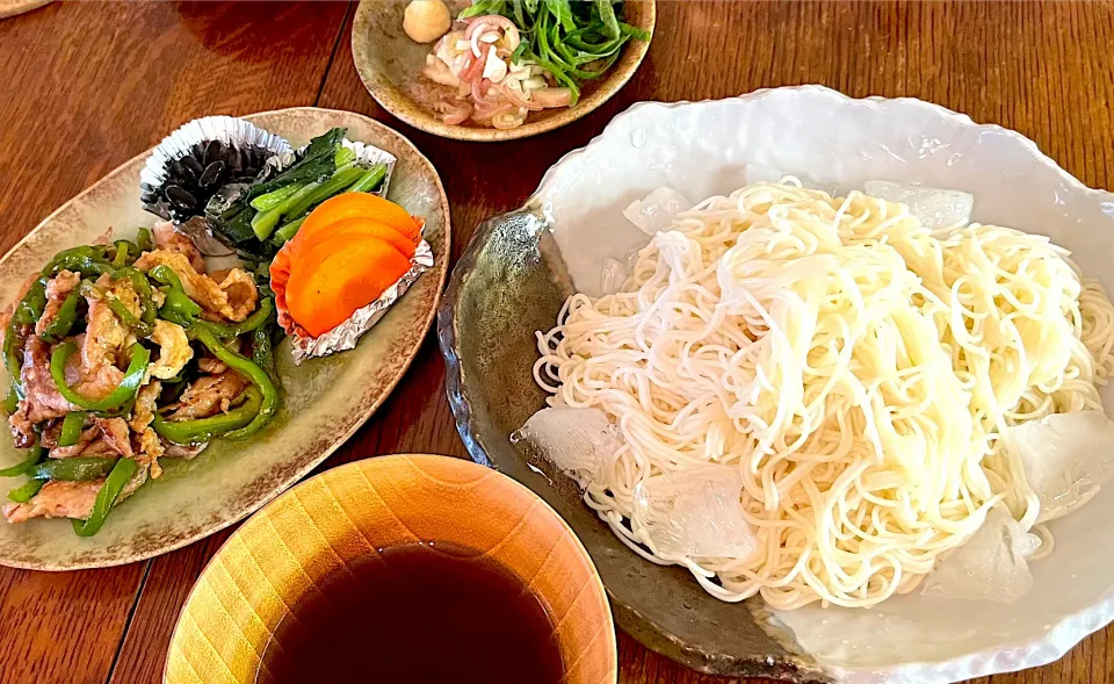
the dipping sauce at (417, 625) tip-to-tip length	74 mm.
the ice cube at (694, 513)/the aluminum foil liner at (203, 134) closer to camera	The ice cube.
straight-line distance the aluminum foil liner at (203, 134) to the ice cube at (694, 513)	263 mm.
max dimension of the aluminum foil liner at (203, 134)	57 mm.
the green pepper strip at (247, 373) depth from viewpoint	409 mm.
the dipping sauce at (417, 625) camera distance	306 mm.
